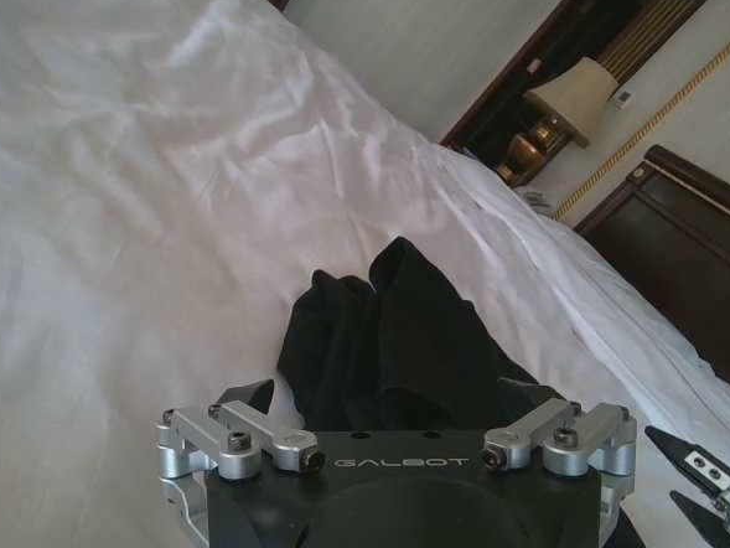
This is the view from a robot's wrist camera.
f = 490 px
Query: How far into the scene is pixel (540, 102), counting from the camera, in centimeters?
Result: 253.1
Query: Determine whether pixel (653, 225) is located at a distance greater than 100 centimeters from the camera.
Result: yes
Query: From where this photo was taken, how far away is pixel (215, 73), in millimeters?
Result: 593
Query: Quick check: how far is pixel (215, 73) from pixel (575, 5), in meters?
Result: 3.567
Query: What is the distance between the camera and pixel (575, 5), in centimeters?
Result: 334.6
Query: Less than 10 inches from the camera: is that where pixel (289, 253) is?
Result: no
